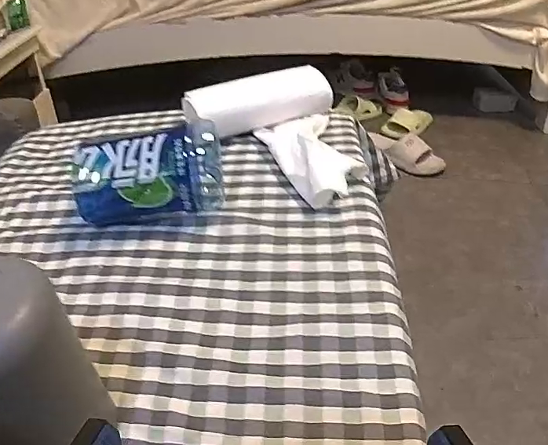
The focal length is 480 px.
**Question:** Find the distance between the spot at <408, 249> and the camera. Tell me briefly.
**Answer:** 44.1 inches.

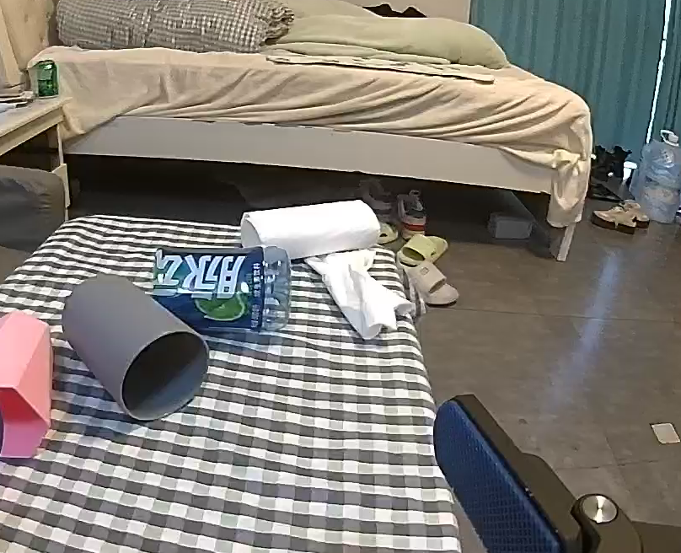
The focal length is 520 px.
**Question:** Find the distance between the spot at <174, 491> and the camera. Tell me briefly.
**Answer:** 11.2 inches.

